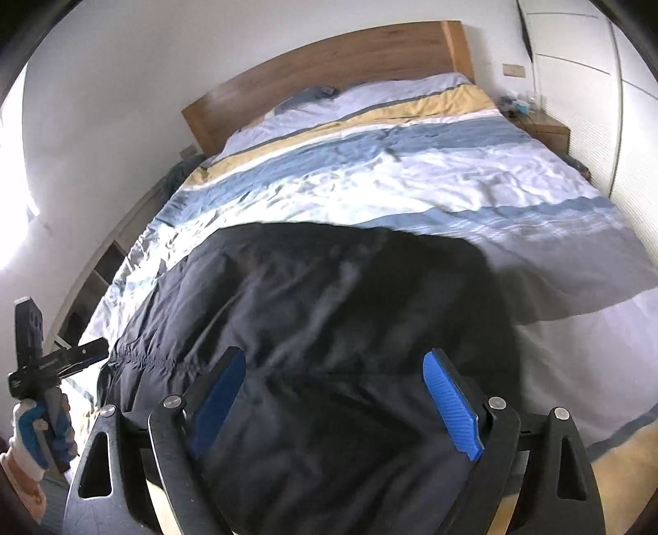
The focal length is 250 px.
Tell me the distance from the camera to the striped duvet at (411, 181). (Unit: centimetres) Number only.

52.6

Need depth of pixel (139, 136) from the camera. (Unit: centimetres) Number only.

131.3

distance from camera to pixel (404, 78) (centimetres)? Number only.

104.5

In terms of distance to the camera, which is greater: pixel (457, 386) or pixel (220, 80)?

pixel (220, 80)

